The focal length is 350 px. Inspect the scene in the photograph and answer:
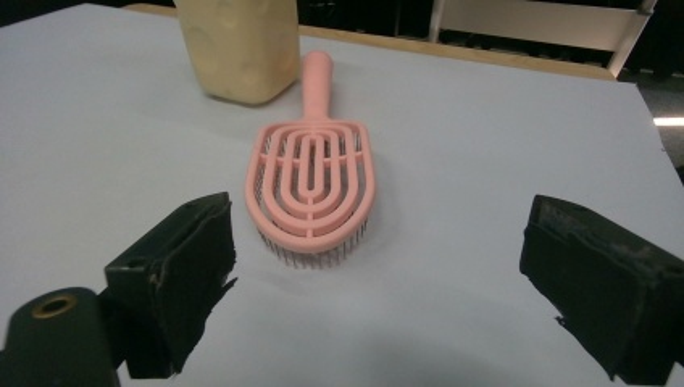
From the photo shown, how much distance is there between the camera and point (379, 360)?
158 millimetres

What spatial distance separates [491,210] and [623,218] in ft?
0.271

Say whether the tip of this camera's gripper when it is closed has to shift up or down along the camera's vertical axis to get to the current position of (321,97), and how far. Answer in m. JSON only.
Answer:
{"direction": "up", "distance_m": 0.084}

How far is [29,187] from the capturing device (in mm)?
245

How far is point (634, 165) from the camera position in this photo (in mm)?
259

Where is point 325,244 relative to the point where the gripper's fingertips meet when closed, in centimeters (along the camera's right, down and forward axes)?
(-1.7, 1.9, 6.3)

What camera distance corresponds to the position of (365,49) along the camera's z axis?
432 mm

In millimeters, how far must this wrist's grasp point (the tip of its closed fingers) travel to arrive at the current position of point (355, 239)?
96

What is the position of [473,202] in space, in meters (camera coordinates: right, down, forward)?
(0.087, 0.006, 0.232)

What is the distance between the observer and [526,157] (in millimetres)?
267

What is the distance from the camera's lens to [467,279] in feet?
0.618

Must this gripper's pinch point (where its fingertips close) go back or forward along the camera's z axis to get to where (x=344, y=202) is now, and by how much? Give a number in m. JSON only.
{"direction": "forward", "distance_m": 0.075}

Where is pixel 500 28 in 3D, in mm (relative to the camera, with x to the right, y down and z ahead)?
(694, -718, 1516)

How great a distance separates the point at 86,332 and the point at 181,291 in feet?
0.056

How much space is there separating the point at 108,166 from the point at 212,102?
11.1cm

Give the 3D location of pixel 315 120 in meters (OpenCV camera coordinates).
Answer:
(-0.019, -0.054, 0.259)

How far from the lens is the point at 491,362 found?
0.514 ft

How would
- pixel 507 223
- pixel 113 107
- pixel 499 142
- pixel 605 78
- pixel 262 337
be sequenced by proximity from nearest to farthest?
pixel 262 337 → pixel 507 223 → pixel 499 142 → pixel 113 107 → pixel 605 78

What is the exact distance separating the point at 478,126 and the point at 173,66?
1.093 feet

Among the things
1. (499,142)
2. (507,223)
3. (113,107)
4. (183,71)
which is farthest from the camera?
(183,71)

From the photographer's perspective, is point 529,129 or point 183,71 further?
point 183,71

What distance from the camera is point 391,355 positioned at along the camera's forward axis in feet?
0.523

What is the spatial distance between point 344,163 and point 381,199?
1.55 inches

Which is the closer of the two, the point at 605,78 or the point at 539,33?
the point at 605,78

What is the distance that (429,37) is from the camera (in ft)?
5.344

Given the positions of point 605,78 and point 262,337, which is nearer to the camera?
point 262,337

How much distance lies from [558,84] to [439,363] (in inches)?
12.83
